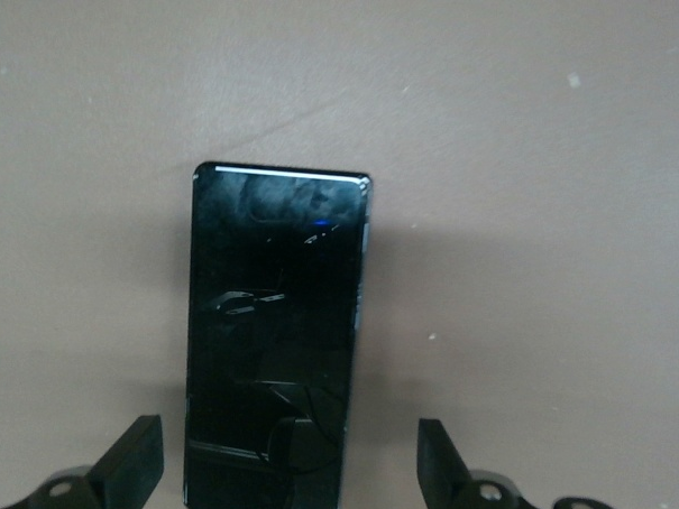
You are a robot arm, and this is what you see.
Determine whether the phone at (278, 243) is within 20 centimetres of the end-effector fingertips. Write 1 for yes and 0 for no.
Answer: 1
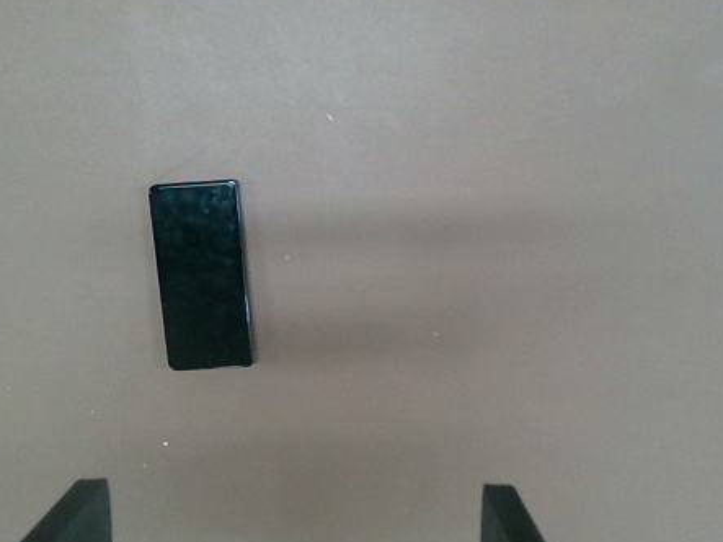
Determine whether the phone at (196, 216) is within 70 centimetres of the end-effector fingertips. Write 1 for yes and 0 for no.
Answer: 1
